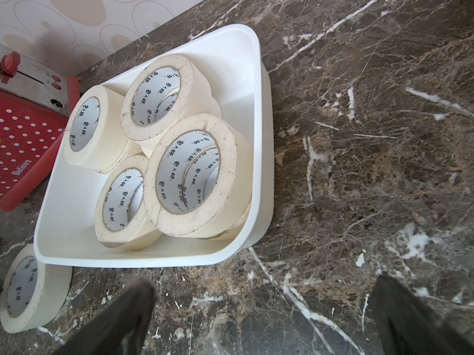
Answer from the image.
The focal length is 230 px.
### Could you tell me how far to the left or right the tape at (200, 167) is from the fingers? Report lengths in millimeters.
left: 82 millimetres

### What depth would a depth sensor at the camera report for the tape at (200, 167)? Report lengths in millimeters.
approx. 278 millimetres

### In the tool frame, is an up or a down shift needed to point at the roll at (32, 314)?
down

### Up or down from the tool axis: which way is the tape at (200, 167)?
down

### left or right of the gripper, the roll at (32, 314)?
left

